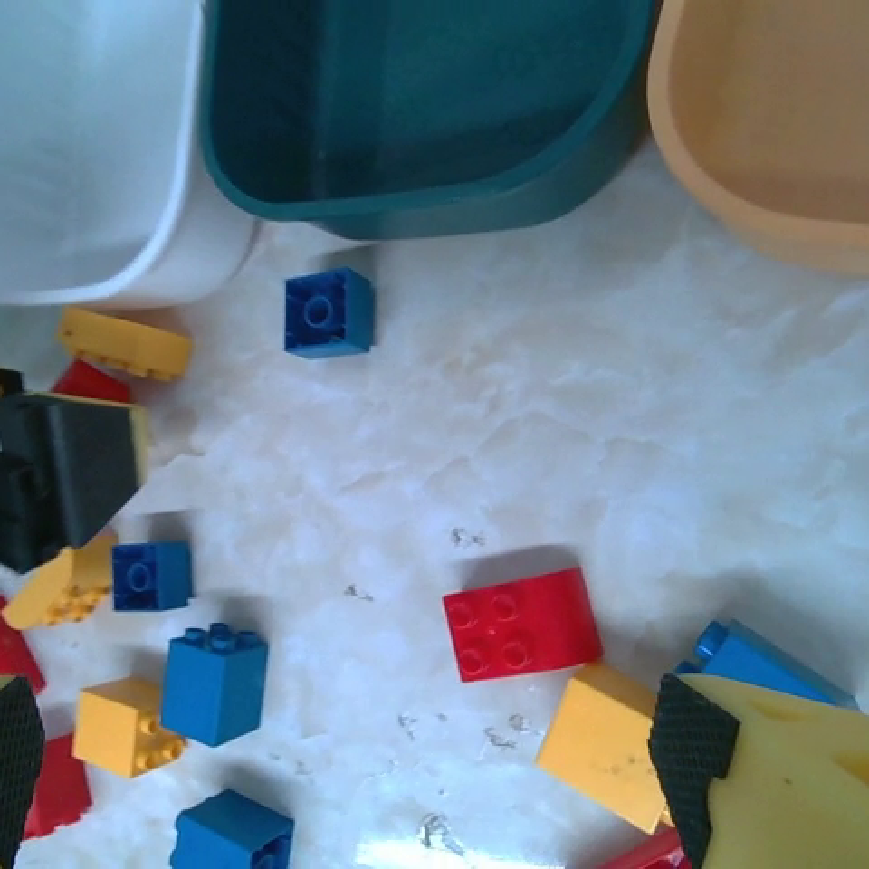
**My fingers vs the red lego located at (527, 625): how far apart, left to right in mm?**
right 63 millimetres

**What's the camera depth reading for the orange tub located at (784, 100) in mm?**
about 231 millimetres

**By how much should the gripper move forward to bring its tips level with the red lego located at (527, 625) in mm?**
about 125 millimetres

**How far ahead of the fingertips, along the approach axis, is the dark teal tub located at (366, 118) in mm?**
about 275 millimetres

**Is the gap between the fingertips and the blue brick located at (212, 683) smaller than 500 millimetres? Write 1 for yes and 0 for no.**
1

**left or right to line up w/ the dark teal tub located at (366, 118)?**
right

**how far is the dark teal tub located at (366, 118) off the gripper line vertically in the hand cam
I need it in mm.**
up 65 millimetres

